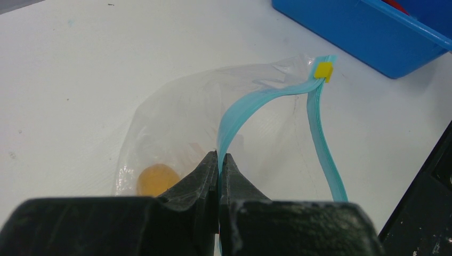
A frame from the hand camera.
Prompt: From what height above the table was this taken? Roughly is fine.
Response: It's 34 cm up.

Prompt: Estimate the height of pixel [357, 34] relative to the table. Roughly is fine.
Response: It's 5 cm up.

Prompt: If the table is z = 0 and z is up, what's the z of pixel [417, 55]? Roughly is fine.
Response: It's 7 cm up.

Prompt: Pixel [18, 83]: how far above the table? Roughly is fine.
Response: Its height is 0 cm.

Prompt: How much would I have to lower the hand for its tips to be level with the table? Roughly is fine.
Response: I'd estimate 19 cm.

